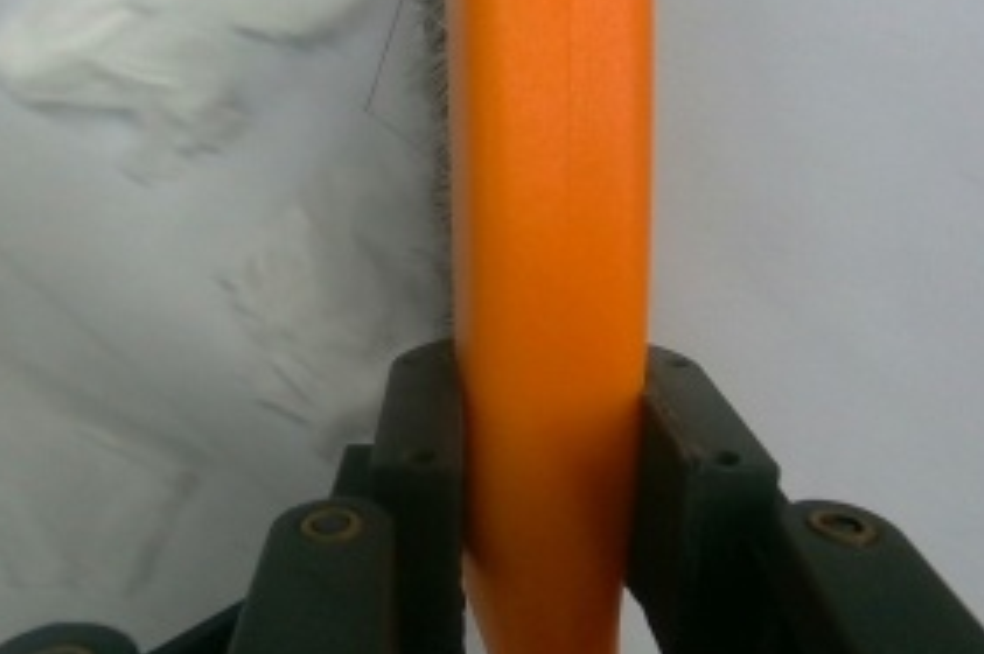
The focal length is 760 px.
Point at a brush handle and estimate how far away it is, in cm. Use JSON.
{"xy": [551, 1], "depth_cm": 8.0}
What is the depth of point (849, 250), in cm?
17.2
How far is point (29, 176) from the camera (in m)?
0.154
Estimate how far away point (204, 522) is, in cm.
15.5
